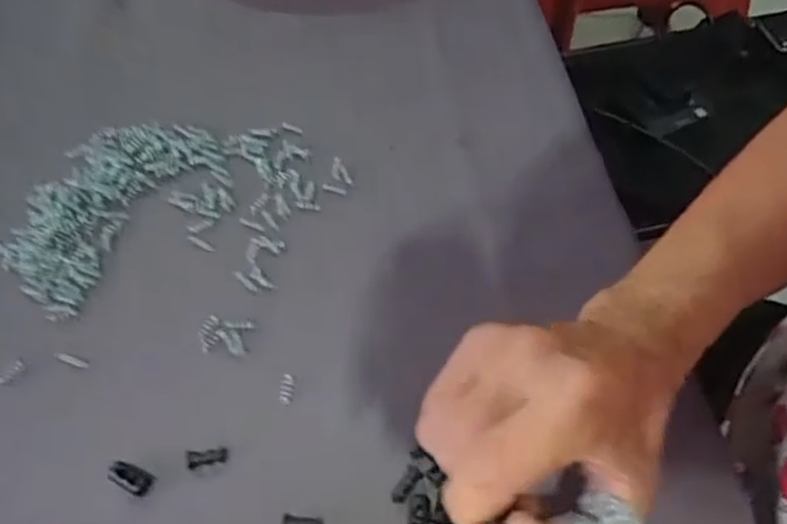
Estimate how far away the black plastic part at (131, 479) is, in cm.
31.8
